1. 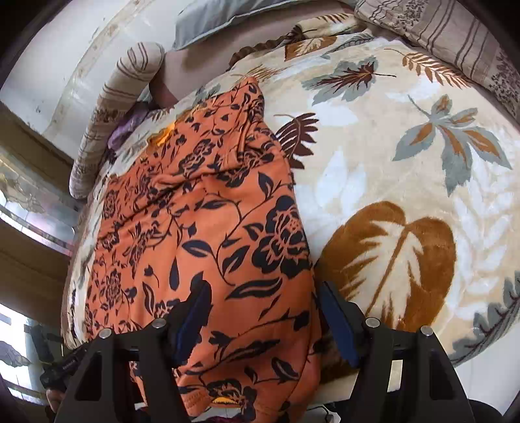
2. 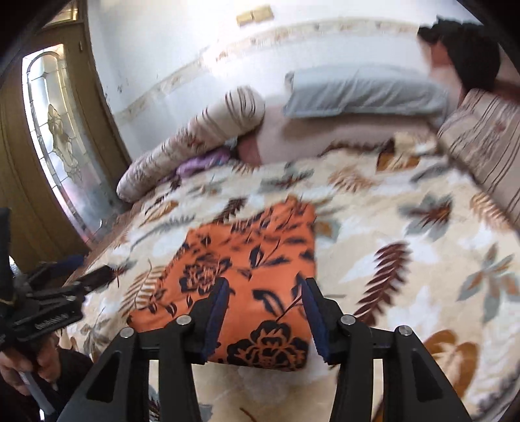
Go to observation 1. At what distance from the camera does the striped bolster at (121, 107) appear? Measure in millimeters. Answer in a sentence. The distance between the lens and the striped bolster at (121, 107) is 437 mm.
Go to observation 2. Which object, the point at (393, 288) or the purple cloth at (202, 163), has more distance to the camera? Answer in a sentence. Of the two, the point at (393, 288) and the purple cloth at (202, 163), the farther is the purple cloth at (202, 163).
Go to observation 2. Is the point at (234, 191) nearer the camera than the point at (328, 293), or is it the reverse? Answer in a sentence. Between the point at (234, 191) and the point at (328, 293), the one closer to the camera is the point at (328, 293).
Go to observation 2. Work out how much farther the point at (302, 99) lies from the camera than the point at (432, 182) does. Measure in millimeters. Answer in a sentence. The depth of the point at (302, 99) minus the depth of the point at (432, 182) comes out to 149 mm.
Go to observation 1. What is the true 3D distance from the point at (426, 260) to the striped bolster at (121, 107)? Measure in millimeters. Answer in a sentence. A straight line from the point at (426, 260) to the striped bolster at (121, 107) would be 795 mm long.
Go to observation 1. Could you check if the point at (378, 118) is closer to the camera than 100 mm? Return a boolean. false
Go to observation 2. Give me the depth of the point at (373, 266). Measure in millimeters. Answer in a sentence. The range from the camera to the point at (373, 266) is 255 mm.
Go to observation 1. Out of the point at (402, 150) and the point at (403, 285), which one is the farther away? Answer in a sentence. Of the point at (402, 150) and the point at (403, 285), the camera is farther from the point at (402, 150).
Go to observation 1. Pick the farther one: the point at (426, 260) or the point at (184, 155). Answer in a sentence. Between the point at (426, 260) and the point at (184, 155), the one lying at greater depth is the point at (184, 155).
